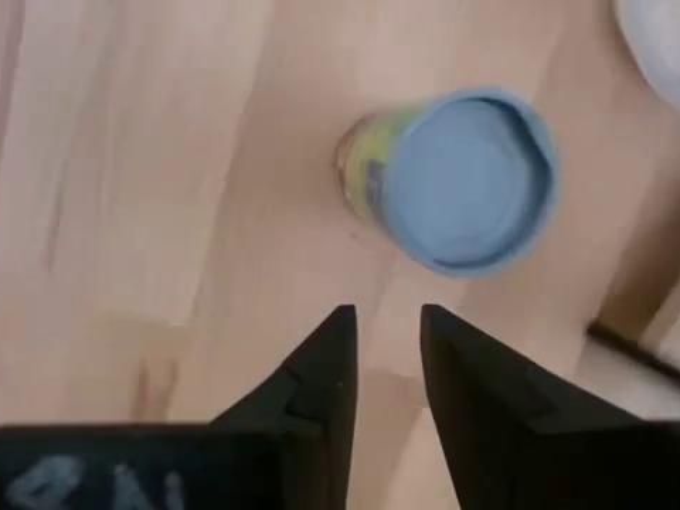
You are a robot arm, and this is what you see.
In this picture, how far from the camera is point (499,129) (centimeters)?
15.6 cm
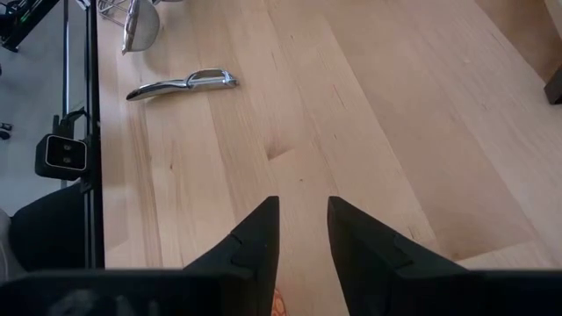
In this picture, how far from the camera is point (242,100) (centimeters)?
27.6 cm
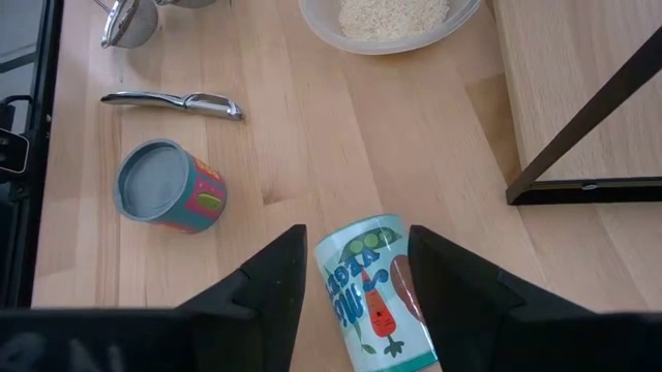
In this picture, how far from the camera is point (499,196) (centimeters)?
24.6 cm
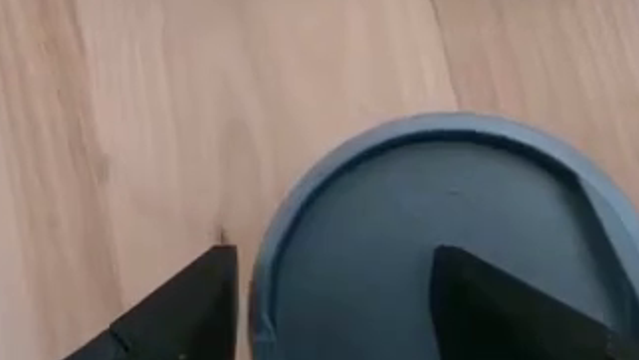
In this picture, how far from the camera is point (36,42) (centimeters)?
17.5 cm
